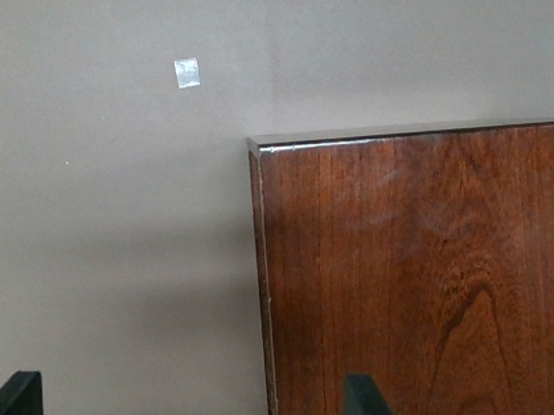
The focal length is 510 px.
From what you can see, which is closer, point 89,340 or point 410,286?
point 410,286

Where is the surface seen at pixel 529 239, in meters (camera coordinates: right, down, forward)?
(0.182, 0.023, 0.390)

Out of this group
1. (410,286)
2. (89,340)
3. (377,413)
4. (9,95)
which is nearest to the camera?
(377,413)

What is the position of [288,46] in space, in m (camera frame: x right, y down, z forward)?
(0.012, -0.173, 0.551)

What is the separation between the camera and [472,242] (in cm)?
38.6

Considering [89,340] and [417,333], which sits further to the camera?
[89,340]

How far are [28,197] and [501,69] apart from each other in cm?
54.2

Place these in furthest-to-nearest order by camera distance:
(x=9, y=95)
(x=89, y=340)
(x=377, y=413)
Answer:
(x=89, y=340) > (x=9, y=95) > (x=377, y=413)

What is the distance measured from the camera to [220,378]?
602mm

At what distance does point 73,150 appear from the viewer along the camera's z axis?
54.2 cm

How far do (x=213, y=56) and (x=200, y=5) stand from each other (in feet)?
0.178

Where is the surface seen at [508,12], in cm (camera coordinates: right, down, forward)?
(24.9, -21.2, 57.2)

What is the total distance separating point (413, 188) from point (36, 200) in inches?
15.84

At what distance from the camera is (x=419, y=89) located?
0.575m

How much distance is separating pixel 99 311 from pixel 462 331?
384 mm

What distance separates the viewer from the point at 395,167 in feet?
1.214

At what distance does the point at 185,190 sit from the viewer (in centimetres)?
56.4

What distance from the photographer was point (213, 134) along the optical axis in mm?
557

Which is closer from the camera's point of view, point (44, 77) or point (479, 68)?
point (44, 77)

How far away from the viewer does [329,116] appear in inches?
22.40

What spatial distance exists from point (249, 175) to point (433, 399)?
0.286 metres

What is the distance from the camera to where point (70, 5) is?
0.518 metres

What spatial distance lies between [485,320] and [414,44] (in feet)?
1.022
